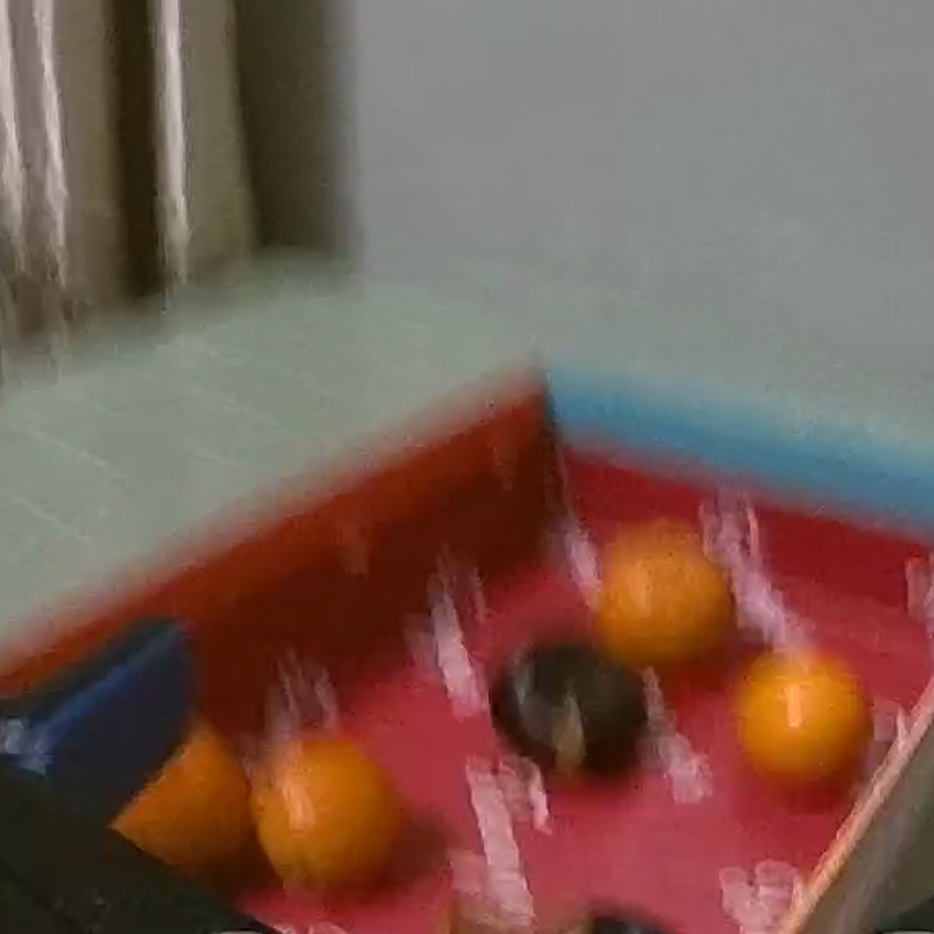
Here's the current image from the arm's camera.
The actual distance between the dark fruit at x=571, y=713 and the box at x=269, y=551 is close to 87 millimeters.
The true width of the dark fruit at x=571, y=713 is 40 millimeters.
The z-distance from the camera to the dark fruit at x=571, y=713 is 266 millimeters.
